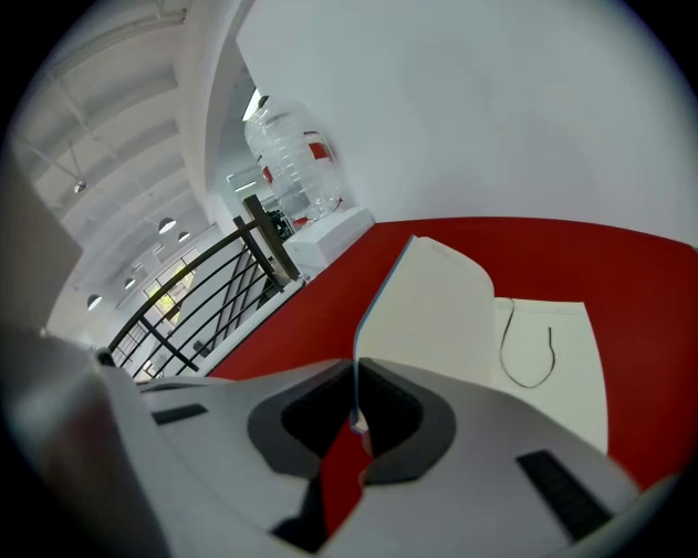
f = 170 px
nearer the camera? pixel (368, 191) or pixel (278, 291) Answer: Pixel (368, 191).
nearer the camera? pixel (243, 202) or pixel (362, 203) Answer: Pixel (362, 203).
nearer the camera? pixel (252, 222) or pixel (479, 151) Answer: Pixel (479, 151).
